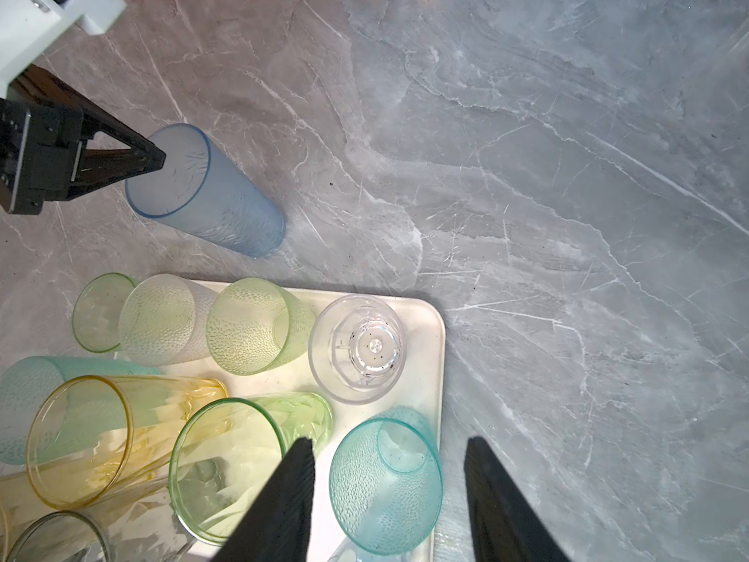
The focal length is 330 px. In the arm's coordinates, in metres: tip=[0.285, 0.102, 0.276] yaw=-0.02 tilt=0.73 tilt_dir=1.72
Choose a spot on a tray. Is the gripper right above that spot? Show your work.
Tray: at (417, 390)
Spot straight below the gripper: (428, 382)
Error right in the image: about -0.012 m
Error up in the image: about -0.007 m
Image right, in the arm's axes = (cos(yaw), sin(yaw)) = (cos(-0.02), sin(-0.02)) = (1.000, -0.020)
Image up, in the arm's axes = (-sin(yaw), cos(yaw)) = (0.020, 1.000)
Move = error right * image right + error up * image up = -0.012 * (1.000, -0.020) + (-0.007) * (0.020, 1.000) = (-0.012, -0.007) m
Goal = tip + move = (0.285, 0.102) + (-0.012, -0.007) = (0.273, 0.095) m
Distance to move = sqrt((-0.012)^2 + (-0.007)^2) = 0.014 m
Lined up (within 0.02 m)? 0.014 < 0.02, so yes
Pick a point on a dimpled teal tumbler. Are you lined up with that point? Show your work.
Dimpled teal tumbler: at (384, 466)
Spot straight below the gripper: (428, 382)
Error right in the image: about -0.028 m
Error up in the image: about -0.046 m
Image right, in the arm's axes = (cos(yaw), sin(yaw)) = (cos(-0.02), sin(-0.02)) = (1.000, -0.020)
Image up, in the arm's axes = (-sin(yaw), cos(yaw)) = (0.020, 1.000)
Move = error right * image right + error up * image up = -0.028 * (1.000, -0.020) + (-0.046) * (0.020, 1.000) = (-0.029, -0.045) m
Goal = tip + move = (0.285, 0.102) + (-0.029, -0.045) = (0.256, 0.057) m
Distance to move = sqrt((-0.029)^2 + (-0.045)^2) = 0.054 m
Lined up (within 0.02 m)? 0.054 >= 0.02, so no
